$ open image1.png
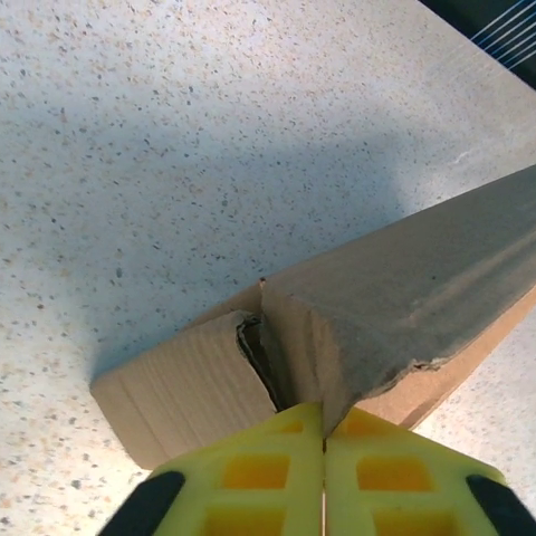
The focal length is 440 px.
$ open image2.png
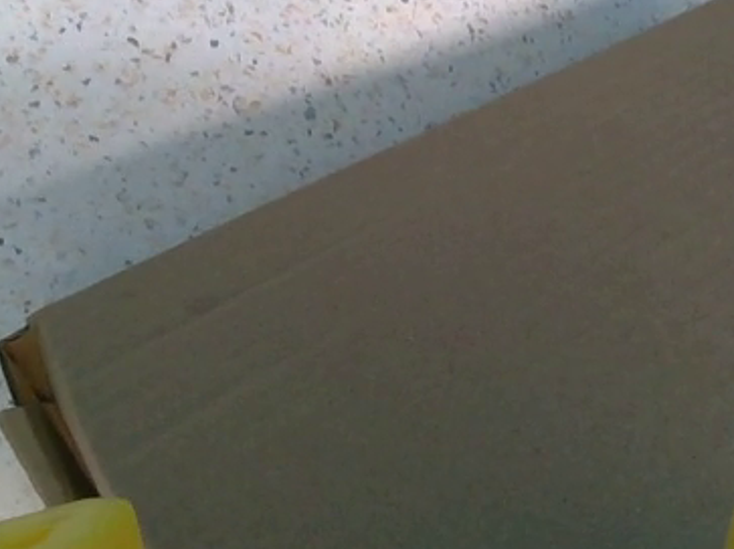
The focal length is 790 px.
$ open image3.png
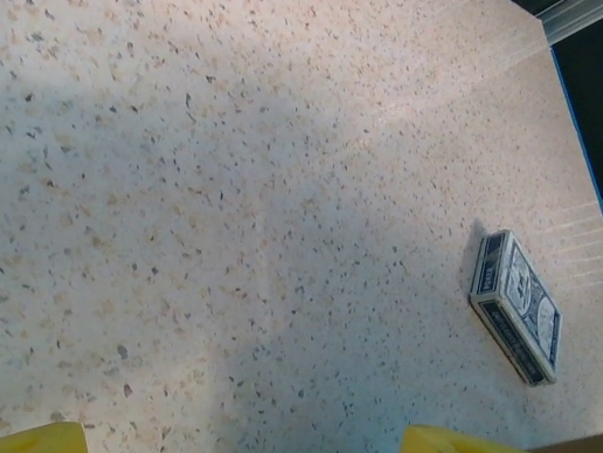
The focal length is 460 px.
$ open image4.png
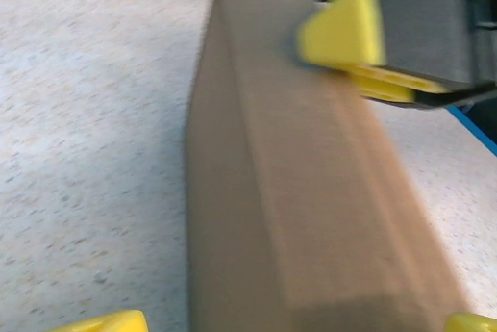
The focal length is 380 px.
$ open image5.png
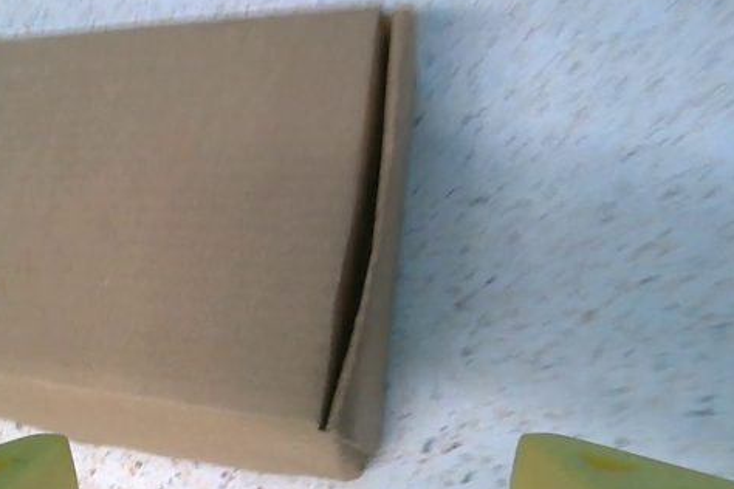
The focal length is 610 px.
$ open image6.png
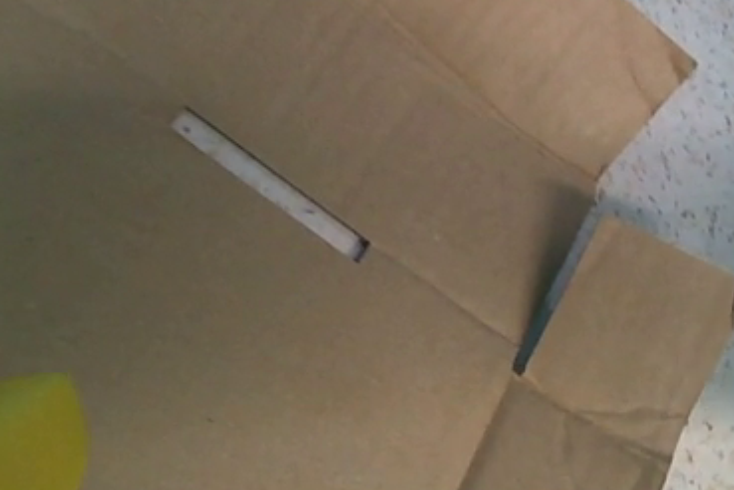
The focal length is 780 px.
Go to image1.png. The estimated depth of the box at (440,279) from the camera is 11.2 cm.
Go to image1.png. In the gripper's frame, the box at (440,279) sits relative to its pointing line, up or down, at 1.9 cm up.
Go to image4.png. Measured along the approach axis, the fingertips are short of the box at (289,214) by 4.6 cm.
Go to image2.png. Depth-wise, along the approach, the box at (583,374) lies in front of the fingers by 4.6 cm.
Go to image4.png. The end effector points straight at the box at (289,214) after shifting 0.2 cm left and 0.7 cm up.
